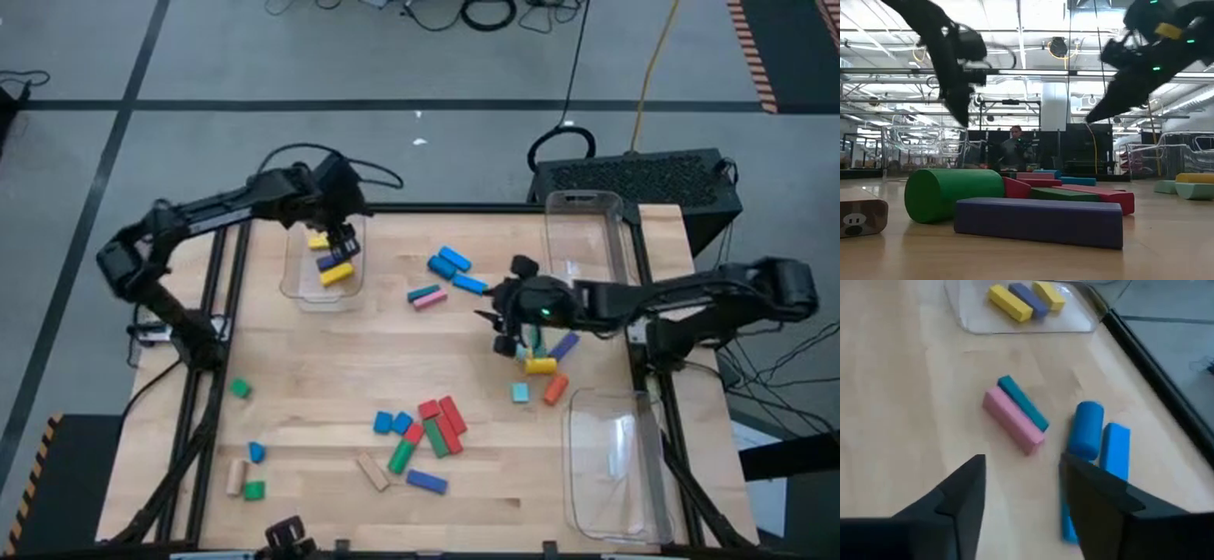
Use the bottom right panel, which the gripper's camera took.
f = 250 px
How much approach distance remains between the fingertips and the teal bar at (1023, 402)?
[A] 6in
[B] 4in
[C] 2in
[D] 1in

A

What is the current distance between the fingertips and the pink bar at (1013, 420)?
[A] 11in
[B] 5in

B

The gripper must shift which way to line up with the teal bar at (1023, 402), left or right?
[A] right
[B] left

A

